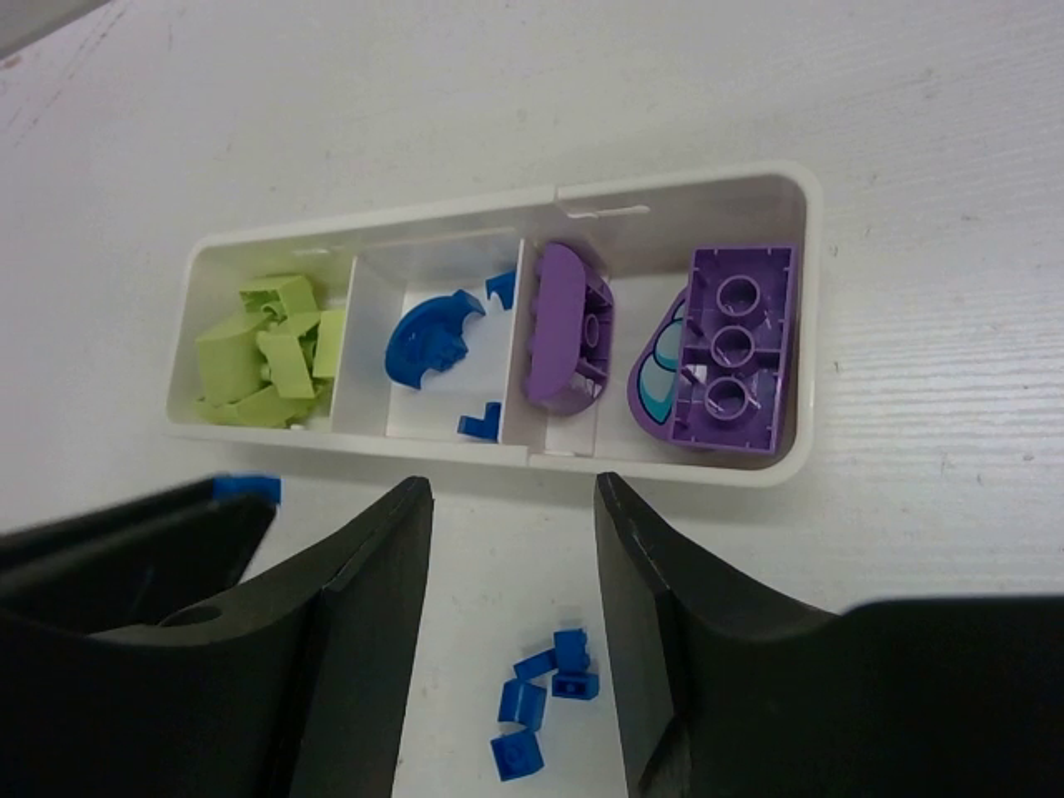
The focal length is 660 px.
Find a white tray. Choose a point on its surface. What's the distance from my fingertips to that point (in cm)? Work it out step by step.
Where the fingertips would meet: at (512, 489), depth: about 14.9 cm
White tray: at (378, 261), depth: about 30.1 cm
Forward = object depth - fingertip depth = 30.1 - 14.9 = 15.2 cm
Right of the fingertips: about -6.7 cm
Down from the fingertips: about -8.4 cm
Straight-line distance = sqrt(forward^2 + right^2 + down^2) = sqrt(15.2^2 + (-6.7)^2 + (-8.4)^2) = 18.6 cm
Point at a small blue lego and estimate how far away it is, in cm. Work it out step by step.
Location: (519, 757)
Edge pixels: (495, 761), (538, 749)
Span in pixels = sqrt((538 - 495)^2 + (761 - 749)^2) = 45 px
Physical span: about 1.8 cm
Distance = focal length * physical span / span in pixels = 660 * 1.8 / 45 = 26.4 cm
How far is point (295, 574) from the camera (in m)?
0.090
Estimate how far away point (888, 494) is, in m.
0.222
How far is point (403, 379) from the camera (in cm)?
29.7
